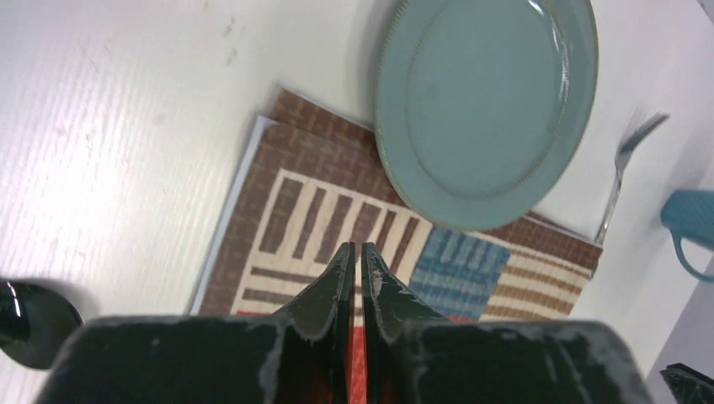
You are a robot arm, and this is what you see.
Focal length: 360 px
less depth (the surface at 595,92 vs the surface at 301,140):
the surface at 301,140
the surface at 29,320 vs the surface at 423,63 closest:
the surface at 29,320
the surface at 311,220 z distance from camera:
0.262 m
the surface at 178,246 depth from viewpoint:
0.230 m
the surface at 130,290 depth value:
0.225 m
the surface at 595,92 distance from the surface at 423,63:
0.207 m
